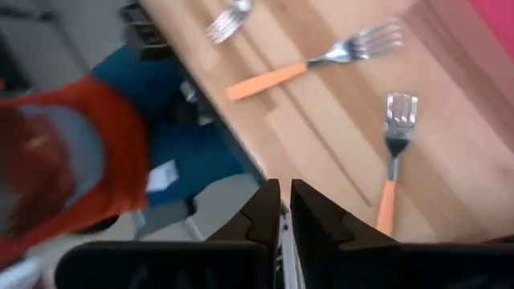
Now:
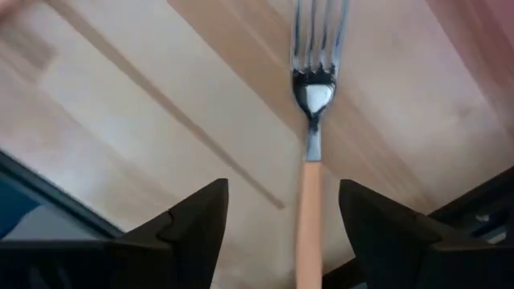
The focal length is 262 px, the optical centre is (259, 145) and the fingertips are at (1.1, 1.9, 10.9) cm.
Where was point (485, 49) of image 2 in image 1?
out of view
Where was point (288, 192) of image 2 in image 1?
[375, 197]
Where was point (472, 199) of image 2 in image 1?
out of view
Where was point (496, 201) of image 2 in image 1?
out of view
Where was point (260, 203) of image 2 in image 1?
[358, 201]
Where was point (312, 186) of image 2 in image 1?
[390, 197]
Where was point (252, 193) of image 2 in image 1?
[354, 194]
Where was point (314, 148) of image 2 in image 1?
[393, 173]
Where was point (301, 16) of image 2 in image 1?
[393, 102]
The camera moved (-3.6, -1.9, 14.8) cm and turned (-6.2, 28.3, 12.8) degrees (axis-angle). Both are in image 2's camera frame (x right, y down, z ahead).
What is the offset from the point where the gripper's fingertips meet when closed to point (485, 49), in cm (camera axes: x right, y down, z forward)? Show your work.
Match in image 1: out of view, so can't triangulate
Depth by eye: about 12.8 cm
Right of the camera: about 11.2 cm
Down from the camera: about -4.8 cm
From the fingertips = (right, down, depth) - fingertips = (11.2, -4.8, 12.8) - (1.1, 1.9, 10.9) = (10.1, -6.7, 1.9) cm
If I closed now, would that point be between the fingertips? no
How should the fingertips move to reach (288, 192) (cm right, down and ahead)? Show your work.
Match in image 1: (375, 197)
Lens distortion: small
Without the rotation = (375, 197) rotated by (6.2, -28.3, -12.8) degrees = (244, 154)
Shift in x = 244 - 288 = -44 px
Pixels from centre = 244 - 259 = -15 px
Depth = (focal length * move right - pixels from centre * move ahead) / shift = (262 * (-3.6) - (-15) * 14.8) / (-44) = (-943.2 - (-222)) / (-44) = -721.2 / (-44) = 16.4 cm
Right of the camera = (x - centre x) * depth / focal length = (288 - 259) * 16.4 / 262 = 1.8 cm
Down from the camera = (y - centre y) * depth / focal length = (192 - 145) * 16.4 / 262 = 2.9 cm
From the fingertips = (right, down, depth) - fingertips = (1.8, 2.9, 16.4) - (1.1, 1.9, 10.9) = (0.7, 1.0, 5.5) cm
If I closed now, would that point be between the fingertips? no
